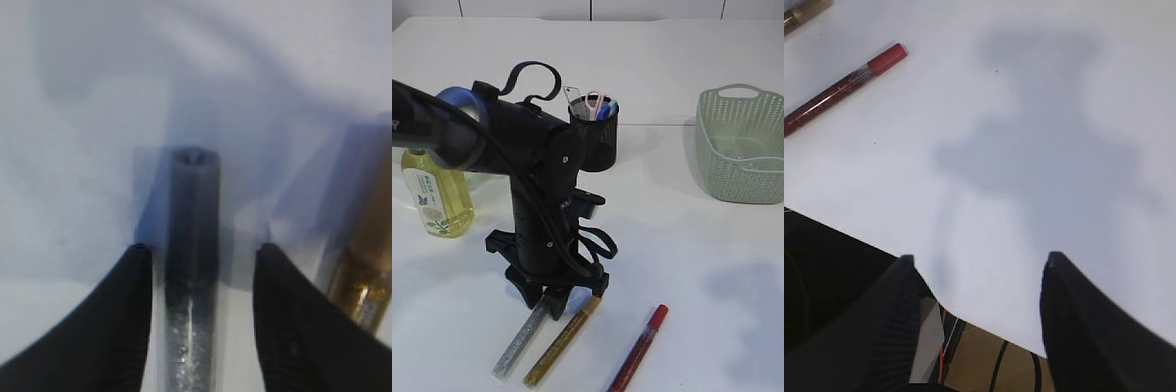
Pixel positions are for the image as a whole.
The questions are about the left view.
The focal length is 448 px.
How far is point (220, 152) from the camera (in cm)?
10.8
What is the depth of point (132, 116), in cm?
10.4
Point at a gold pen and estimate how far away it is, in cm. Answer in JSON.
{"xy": [388, 218], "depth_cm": 10.5}
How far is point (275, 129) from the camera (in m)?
0.106
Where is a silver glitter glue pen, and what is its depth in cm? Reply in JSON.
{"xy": [192, 256], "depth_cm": 11.2}
